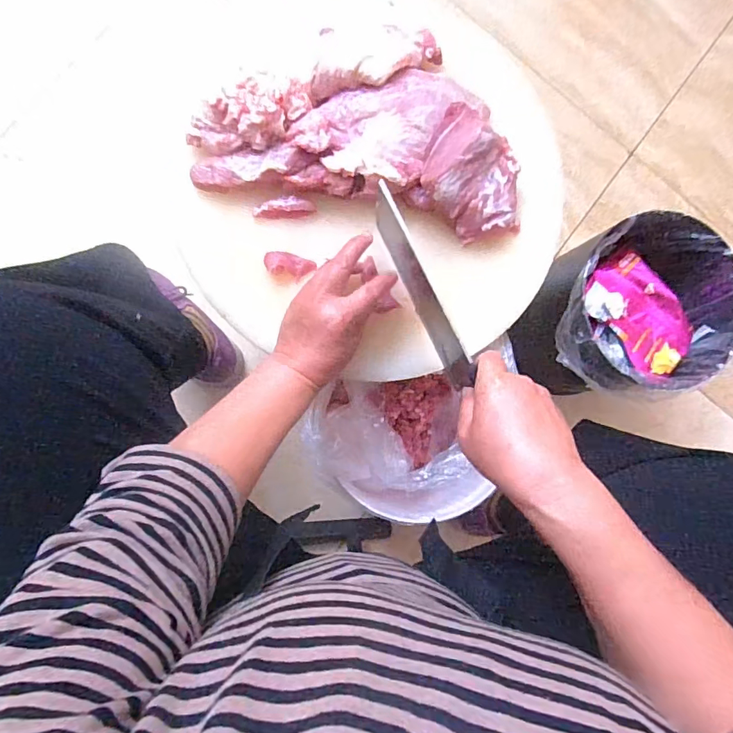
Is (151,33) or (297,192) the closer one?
(297,192)

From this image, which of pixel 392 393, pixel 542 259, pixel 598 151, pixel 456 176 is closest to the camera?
pixel 456 176

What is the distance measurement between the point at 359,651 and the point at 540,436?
18.7cm

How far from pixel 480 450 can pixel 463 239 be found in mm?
251

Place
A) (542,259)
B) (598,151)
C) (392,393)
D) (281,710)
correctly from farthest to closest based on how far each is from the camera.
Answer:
1. (598,151)
2. (392,393)
3. (542,259)
4. (281,710)

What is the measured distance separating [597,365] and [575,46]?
0.673m

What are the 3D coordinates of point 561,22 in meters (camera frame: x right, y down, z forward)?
(0.364, -0.641, 0.895)

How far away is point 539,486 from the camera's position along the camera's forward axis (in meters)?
0.315

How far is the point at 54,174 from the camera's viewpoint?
0.768 metres

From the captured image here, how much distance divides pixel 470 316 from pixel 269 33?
633 millimetres

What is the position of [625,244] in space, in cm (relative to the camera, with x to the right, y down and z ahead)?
(33.9, -16.0, 62.8)

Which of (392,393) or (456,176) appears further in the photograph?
(392,393)

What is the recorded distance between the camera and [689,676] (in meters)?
0.269

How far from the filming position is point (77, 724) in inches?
6.89

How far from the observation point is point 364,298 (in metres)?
0.424

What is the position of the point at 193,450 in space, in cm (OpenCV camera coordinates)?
(-11.9, 5.8, 33.0)

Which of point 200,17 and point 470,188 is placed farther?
point 200,17

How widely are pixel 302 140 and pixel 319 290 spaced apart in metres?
0.148

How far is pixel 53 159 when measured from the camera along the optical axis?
771mm

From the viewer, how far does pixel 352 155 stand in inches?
18.11

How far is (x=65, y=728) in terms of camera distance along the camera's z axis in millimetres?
172

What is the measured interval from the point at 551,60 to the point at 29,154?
0.913 metres

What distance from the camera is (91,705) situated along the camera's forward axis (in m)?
0.184
